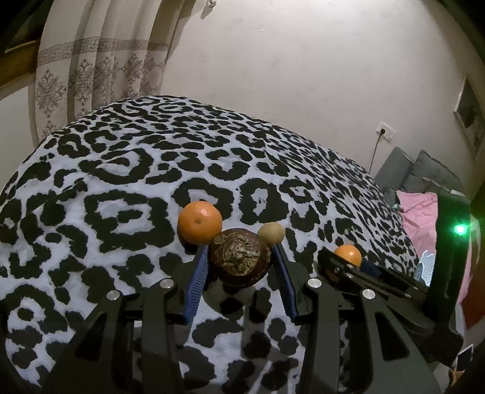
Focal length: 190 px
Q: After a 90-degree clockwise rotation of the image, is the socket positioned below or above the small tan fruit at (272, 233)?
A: Below.
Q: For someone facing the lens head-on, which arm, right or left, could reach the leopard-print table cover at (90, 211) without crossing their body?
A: Right.
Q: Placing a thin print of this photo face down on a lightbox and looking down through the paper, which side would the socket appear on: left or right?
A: Left.
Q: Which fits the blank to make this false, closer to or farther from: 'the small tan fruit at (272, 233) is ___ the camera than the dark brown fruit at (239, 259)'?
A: Closer to.
